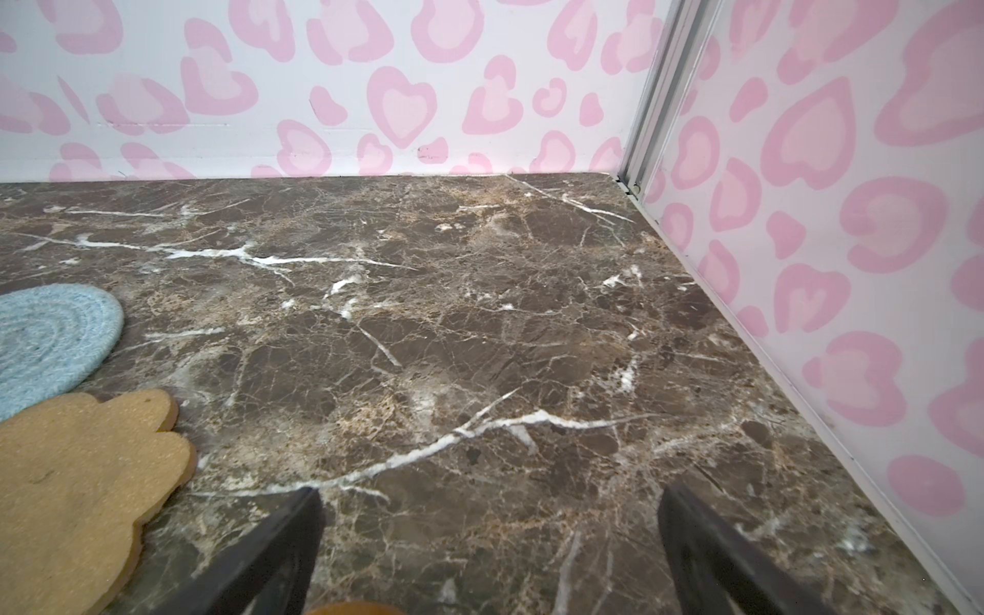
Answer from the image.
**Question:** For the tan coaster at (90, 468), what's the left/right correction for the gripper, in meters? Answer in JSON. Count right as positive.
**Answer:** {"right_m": -0.187}

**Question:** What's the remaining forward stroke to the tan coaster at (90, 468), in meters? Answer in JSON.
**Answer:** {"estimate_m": 0.054}

